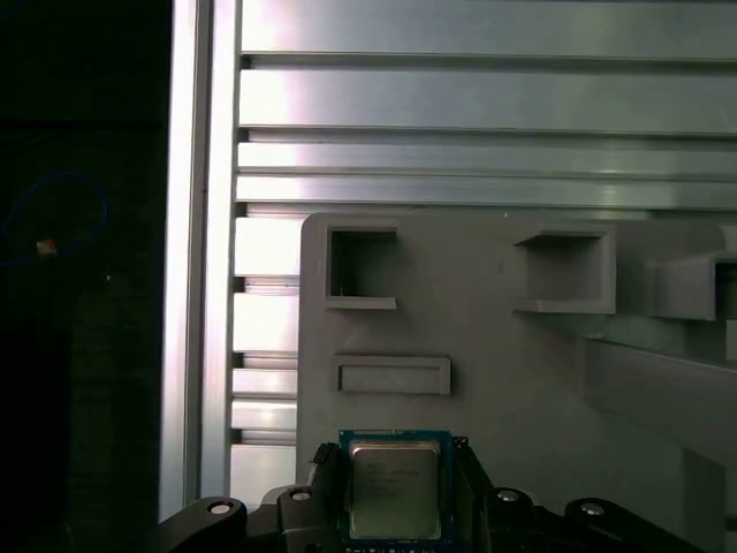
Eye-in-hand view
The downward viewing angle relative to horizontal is 86 deg.
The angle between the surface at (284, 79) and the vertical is 90 deg.
